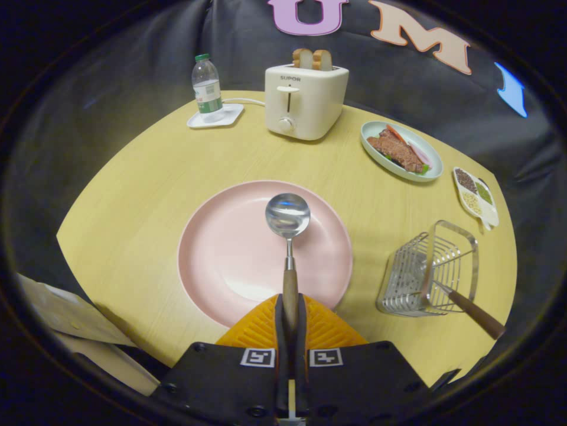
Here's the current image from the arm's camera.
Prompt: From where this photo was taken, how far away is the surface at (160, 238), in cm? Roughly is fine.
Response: Somewhere near 25 centimetres.

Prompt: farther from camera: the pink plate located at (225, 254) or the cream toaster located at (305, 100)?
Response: The cream toaster is the more distant one.

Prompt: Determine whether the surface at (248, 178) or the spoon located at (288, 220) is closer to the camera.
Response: The spoon located at (288, 220) is in front.

